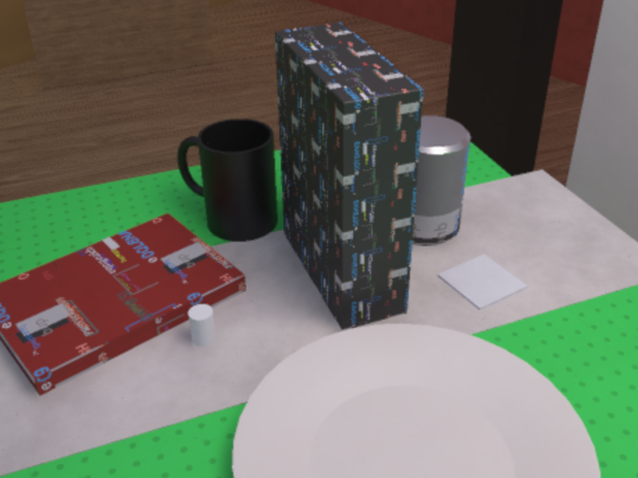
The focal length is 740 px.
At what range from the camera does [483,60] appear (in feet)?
7.953

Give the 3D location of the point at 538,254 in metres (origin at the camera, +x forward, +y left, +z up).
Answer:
(0.720, -0.213, -0.015)

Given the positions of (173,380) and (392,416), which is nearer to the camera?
(392,416)

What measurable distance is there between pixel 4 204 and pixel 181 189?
191mm

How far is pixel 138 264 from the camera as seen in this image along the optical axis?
0.683m

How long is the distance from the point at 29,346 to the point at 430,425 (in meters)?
0.322

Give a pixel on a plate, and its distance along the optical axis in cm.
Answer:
(413, 449), 53.0 cm

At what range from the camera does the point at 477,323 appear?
64.1 cm

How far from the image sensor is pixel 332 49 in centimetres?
59.4

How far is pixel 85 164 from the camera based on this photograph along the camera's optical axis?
2.743m

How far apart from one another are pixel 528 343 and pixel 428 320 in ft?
0.279

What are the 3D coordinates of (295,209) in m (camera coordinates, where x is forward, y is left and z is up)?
(0.691, 0.022, 0.028)

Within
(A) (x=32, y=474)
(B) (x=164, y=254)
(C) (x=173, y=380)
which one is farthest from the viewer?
(B) (x=164, y=254)

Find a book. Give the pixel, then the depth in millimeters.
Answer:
(106,299), 643 millimeters

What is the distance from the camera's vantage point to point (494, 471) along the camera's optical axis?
514 millimetres

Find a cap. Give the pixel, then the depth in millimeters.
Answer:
(202, 325), 607 millimeters

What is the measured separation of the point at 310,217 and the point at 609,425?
0.288 metres

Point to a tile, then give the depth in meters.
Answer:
[483,281], 0.683 meters

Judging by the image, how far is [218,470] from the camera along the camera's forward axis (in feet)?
1.711

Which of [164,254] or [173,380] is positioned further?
[164,254]

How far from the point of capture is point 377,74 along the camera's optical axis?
1.808 ft
